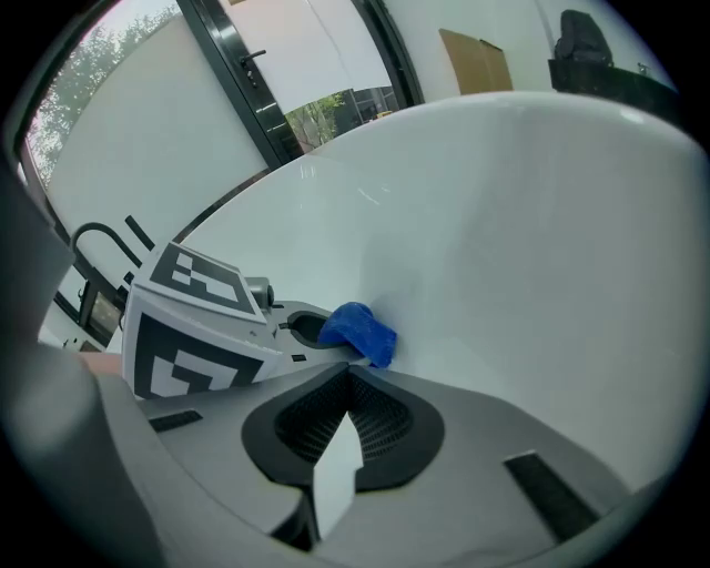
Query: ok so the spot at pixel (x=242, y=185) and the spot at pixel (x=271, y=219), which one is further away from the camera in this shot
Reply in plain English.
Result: Between the spot at pixel (x=271, y=219) and the spot at pixel (x=242, y=185), the one that lies farther from the camera is the spot at pixel (x=242, y=185).
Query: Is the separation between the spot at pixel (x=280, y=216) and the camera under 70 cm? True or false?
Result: True
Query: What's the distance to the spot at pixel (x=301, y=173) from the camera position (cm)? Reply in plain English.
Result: Looking through the camera, the spot at pixel (x=301, y=173) is about 34.6 cm away.
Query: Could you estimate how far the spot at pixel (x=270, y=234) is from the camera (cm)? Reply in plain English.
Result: In camera coordinates, the spot at pixel (x=270, y=234) has a depth of 40.5 cm.
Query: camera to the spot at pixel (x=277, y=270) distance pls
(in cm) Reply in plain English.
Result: The z-distance from the camera to the spot at pixel (x=277, y=270) is 46.0 cm.
